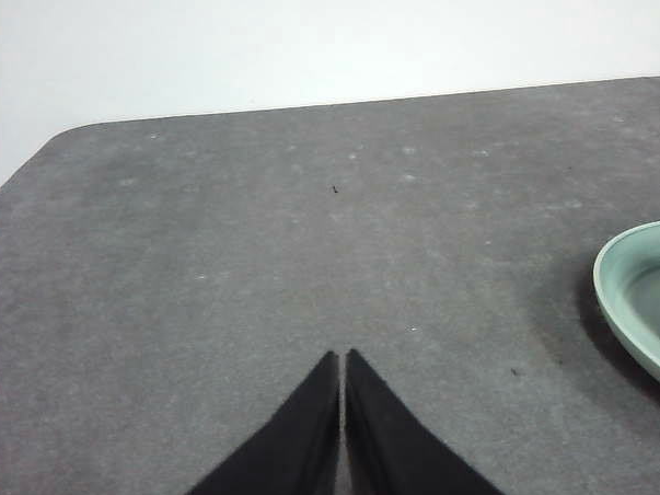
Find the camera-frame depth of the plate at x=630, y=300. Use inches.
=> 12.2 inches
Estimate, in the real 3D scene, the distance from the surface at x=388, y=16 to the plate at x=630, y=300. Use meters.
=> 0.487 meters
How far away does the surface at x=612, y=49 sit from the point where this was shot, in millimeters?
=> 705 millimeters
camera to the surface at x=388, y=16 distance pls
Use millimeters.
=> 647 millimeters
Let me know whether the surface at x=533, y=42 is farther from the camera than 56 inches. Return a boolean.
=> False
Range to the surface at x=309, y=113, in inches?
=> 26.7 inches
